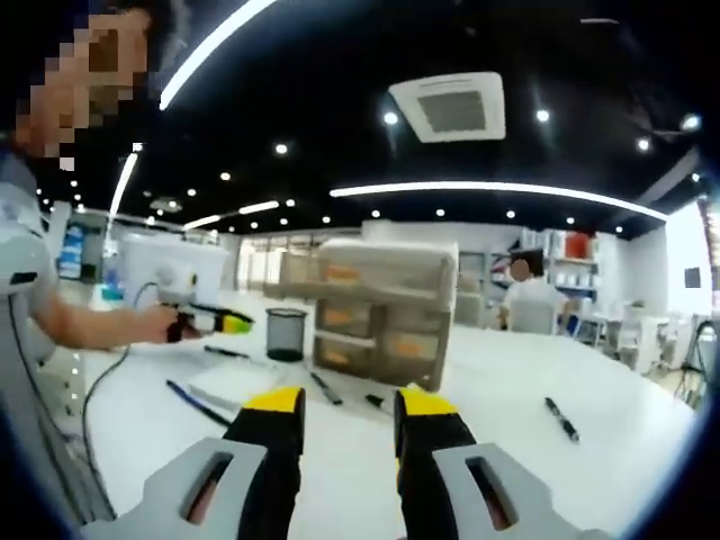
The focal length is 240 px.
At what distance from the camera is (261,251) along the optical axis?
18.052 ft

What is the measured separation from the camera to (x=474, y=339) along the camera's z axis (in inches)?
30.43

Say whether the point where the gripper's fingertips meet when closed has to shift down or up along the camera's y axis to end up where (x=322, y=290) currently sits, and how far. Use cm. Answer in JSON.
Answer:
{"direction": "up", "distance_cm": 4.0}

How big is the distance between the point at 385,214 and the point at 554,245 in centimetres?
389.5

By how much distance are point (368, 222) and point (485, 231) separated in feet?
9.13

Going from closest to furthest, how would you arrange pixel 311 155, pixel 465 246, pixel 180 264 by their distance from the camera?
pixel 180 264
pixel 311 155
pixel 465 246

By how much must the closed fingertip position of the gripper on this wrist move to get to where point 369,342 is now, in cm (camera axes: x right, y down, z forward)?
(1.5, 4.7, 24.4)

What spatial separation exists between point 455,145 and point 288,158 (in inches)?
92.65

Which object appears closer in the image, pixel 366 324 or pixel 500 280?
pixel 366 324

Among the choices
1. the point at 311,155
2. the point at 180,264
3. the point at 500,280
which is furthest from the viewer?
the point at 500,280

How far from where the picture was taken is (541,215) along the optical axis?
374.1 centimetres

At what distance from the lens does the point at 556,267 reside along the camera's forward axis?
356.4cm

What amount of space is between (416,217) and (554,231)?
318.4 cm

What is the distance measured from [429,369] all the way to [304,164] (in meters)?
3.69

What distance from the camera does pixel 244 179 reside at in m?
3.82

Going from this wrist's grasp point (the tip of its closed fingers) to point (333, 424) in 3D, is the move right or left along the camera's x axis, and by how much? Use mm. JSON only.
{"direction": "left", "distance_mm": 34}

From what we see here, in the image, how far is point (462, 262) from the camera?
15.892 ft

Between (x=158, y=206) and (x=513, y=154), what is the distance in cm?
788.6

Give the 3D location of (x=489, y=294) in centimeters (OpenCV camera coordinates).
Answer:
(281.8, 32.0, 433.7)

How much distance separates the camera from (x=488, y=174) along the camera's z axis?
292.3 centimetres

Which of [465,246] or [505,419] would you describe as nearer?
[505,419]

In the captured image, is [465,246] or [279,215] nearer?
[465,246]

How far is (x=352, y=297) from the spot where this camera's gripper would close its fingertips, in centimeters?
15.1

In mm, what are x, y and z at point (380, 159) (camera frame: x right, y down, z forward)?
(395, -1693, 3072)

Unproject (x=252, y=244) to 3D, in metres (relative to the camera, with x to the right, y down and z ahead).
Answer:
(-2.503, -0.848, 5.563)

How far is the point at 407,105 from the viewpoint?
65.42 inches

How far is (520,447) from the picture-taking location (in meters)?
0.17
